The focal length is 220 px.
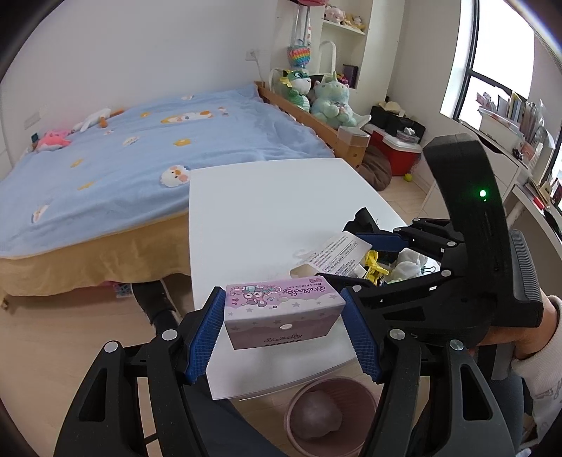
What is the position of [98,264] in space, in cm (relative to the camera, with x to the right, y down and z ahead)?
(-54.0, 7.5, 45.6)

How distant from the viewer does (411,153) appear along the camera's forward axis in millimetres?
1356

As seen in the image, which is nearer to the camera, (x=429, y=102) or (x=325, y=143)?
(x=325, y=143)

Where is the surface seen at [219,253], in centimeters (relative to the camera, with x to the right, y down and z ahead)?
(-7.9, 1.9, 25.6)

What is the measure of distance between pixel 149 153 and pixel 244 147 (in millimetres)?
359

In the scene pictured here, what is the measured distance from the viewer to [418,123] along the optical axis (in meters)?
1.27

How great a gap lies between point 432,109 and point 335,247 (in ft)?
5.70

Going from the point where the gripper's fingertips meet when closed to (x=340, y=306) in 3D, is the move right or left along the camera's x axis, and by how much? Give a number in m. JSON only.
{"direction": "right", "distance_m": 0.030}

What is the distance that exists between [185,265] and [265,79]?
1.24m

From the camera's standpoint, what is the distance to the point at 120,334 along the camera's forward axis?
1.822ft

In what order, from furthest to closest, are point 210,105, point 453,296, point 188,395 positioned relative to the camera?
point 210,105 → point 188,395 → point 453,296

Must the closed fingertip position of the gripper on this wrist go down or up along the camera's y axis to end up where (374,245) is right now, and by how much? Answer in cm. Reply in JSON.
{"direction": "up", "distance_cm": 2.7}

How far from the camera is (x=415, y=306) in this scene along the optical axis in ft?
0.32

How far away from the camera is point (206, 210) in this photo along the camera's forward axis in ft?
1.01

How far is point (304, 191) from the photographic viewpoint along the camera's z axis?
364 mm

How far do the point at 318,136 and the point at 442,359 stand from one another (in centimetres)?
68.3

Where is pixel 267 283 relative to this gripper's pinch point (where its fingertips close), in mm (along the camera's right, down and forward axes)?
(-9, -8, -3)

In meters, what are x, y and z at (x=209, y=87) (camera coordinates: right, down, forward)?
(-0.492, -1.006, 1.124)

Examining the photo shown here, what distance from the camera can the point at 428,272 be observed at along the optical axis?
0.27m

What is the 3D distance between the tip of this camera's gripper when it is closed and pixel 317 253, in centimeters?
7.1

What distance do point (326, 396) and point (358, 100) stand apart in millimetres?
1791

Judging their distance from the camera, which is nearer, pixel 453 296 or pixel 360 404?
pixel 453 296

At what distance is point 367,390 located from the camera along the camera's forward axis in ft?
1.19

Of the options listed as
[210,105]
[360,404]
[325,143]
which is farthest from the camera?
[210,105]

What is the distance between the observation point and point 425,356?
0.06 meters

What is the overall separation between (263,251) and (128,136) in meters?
0.96

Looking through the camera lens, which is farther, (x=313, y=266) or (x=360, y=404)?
(x=360, y=404)
